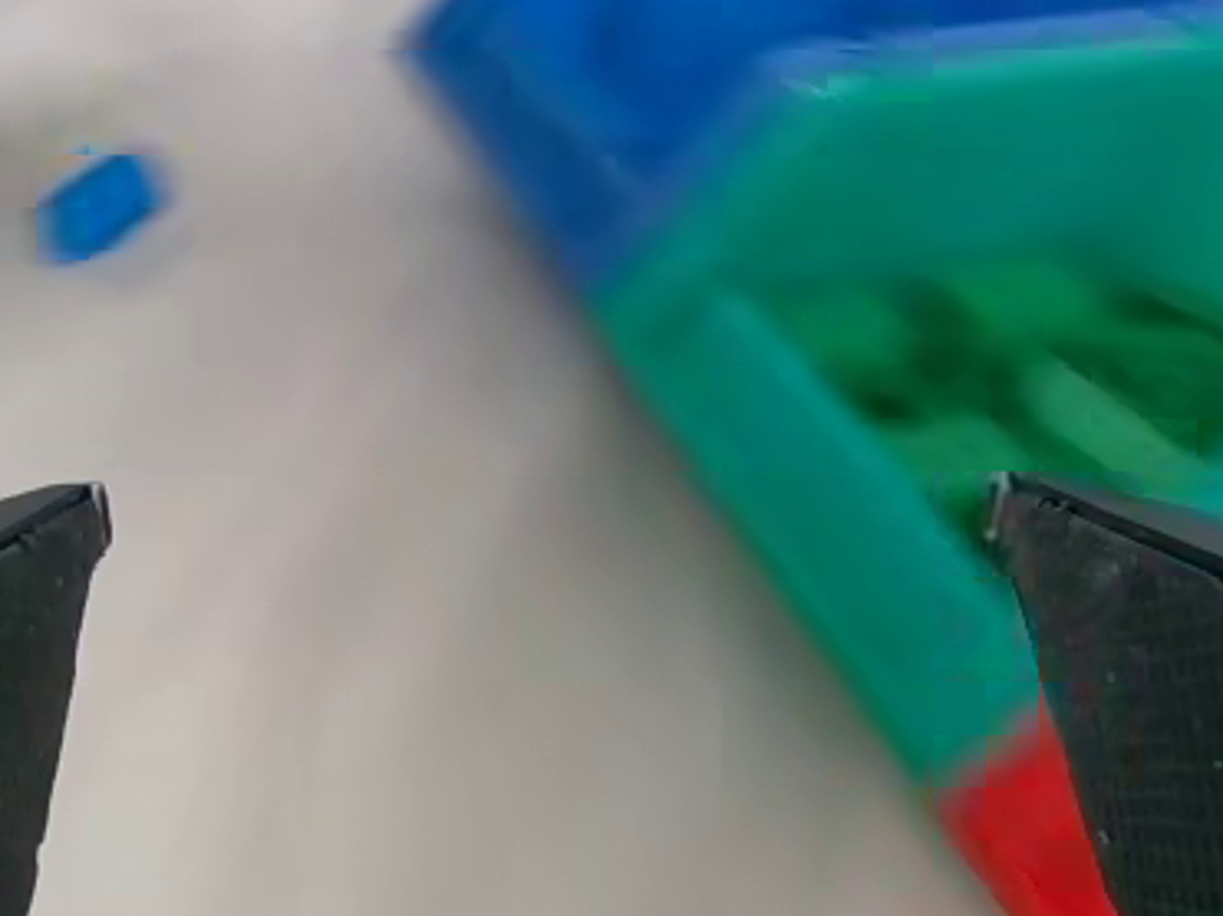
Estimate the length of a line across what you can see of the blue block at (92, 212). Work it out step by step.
Actual span ≈ 3.3 cm
Edge pixels: (45, 247), (152, 170)
Span in the image = √((152 - 45)² + (247 - 170)²) = 132 px
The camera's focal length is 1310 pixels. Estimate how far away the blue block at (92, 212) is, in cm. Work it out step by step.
Distance = focal length × actual span / span in the image = 1310 × 3.3 / 132 = 32.8 cm
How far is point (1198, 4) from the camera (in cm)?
30.7
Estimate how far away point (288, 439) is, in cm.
27.5
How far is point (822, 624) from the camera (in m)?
0.22
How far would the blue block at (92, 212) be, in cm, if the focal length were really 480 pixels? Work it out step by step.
Distance = focal length × actual span / span in the image = 480 × 3.3 / 132 = 12.0 cm
